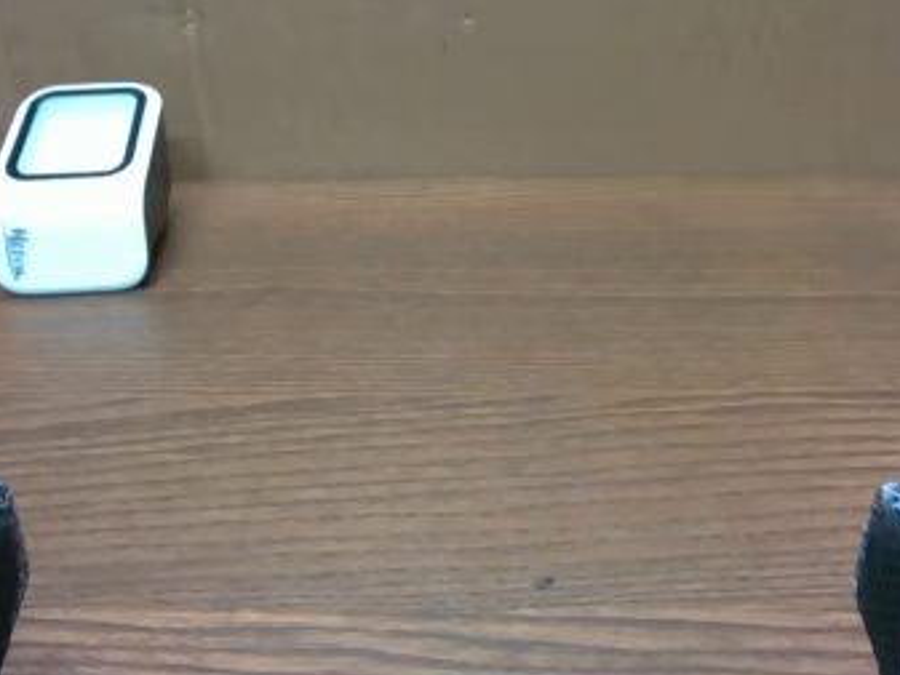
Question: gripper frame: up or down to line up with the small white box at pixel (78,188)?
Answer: In the gripper's frame, the vertical direction toward the small white box at pixel (78,188) is down.

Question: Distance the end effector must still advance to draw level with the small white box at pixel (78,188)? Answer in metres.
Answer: Around 0.373 m forward.

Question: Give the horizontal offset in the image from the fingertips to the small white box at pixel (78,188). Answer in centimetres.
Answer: 20.3 cm to the left to line up with the small white box at pixel (78,188).

